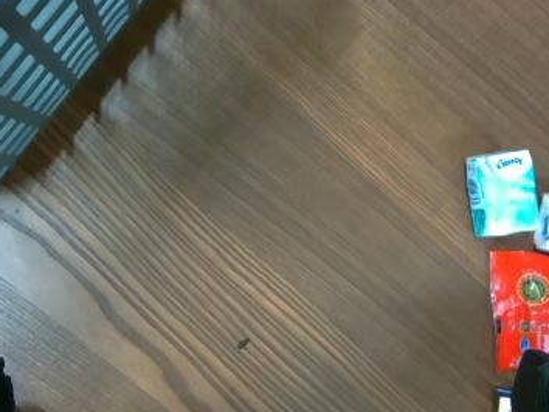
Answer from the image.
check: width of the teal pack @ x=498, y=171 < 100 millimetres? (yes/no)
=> Yes.
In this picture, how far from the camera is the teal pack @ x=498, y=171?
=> 43.8 centimetres.
